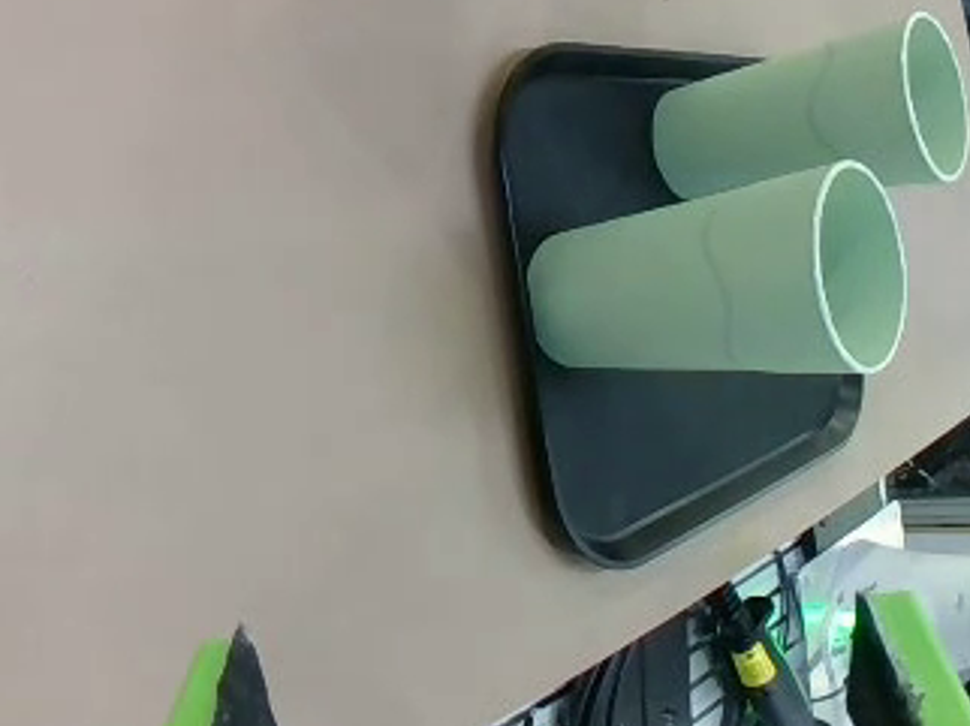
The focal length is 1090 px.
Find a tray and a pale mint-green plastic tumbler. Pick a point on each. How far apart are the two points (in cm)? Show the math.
Tray: pixel (649, 453), depth ≈ 56.9 cm
Pale mint-green plastic tumbler: pixel (775, 272), depth ≈ 40.9 cm
Offset in the image plane ≈ 10.5 cm
Depth offset = 56.9 - 40.9 = 16.0 cm
Straight-line distance = sqrt(offset in the image plane^2 + depth offset^2) = sqrt(10.5^2 + 16.0^2) = 19.1 cm
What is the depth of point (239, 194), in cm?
39.8
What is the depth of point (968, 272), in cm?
98.8
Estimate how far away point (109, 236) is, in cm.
35.5
